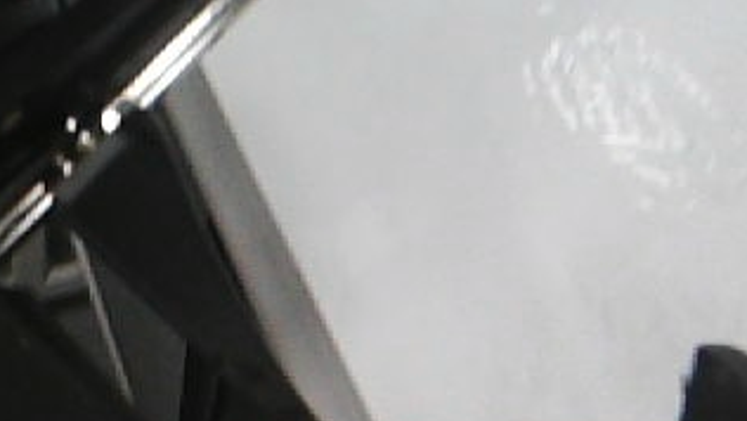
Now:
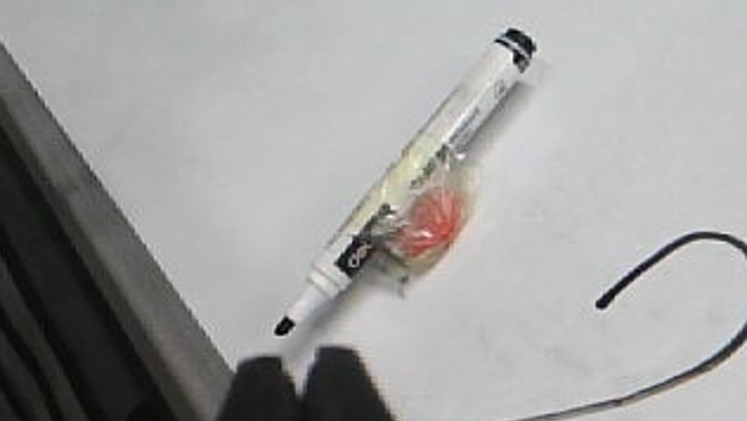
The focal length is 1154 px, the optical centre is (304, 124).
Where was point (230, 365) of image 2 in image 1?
[303, 276]
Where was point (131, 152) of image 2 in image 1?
out of view
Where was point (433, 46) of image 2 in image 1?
out of view
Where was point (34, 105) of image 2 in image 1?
out of view
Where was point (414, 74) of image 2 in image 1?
out of view
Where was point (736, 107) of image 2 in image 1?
out of view
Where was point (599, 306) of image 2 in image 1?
out of view
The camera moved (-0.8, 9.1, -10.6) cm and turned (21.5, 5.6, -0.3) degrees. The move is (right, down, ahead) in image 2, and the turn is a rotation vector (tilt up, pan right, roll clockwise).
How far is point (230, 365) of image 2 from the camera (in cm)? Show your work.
In image 1: (303, 276)
Lens distortion: small
Without the rotation = (303, 276) rotated by (-21.5, -5.6, 0.3) degrees = (178, 766)
Disparity in y = 766 - 365 = 401 px
Pixels from centre = 766 - 124 = 642 px
Depth = (focal length × move down - pixels from centre × move ahead) / disparity = (1154 × 9.1 - 642 × (-10.6)) / 401 = (10501.4 - (-6805.2)) / 401 = 17306.6 / 401 = 43.2 cm
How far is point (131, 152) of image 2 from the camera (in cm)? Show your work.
In image 1: out of view, so can't triangulate
Depth by eye ≈ 54.7 cm
